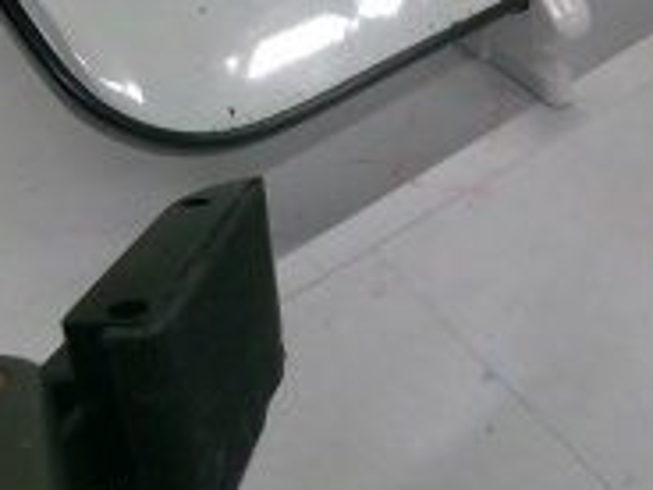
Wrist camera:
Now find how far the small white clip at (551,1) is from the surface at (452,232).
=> approximately 2.5 inches
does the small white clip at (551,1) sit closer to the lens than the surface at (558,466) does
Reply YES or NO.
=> NO
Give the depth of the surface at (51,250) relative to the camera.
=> approximately 7.5 inches
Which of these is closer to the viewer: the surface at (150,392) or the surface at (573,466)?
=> the surface at (150,392)
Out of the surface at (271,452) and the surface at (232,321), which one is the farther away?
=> the surface at (271,452)
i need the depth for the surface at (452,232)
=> approximately 7.3 inches
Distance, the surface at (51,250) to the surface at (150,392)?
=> approximately 4.8 inches
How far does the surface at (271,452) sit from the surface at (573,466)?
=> approximately 2.4 inches
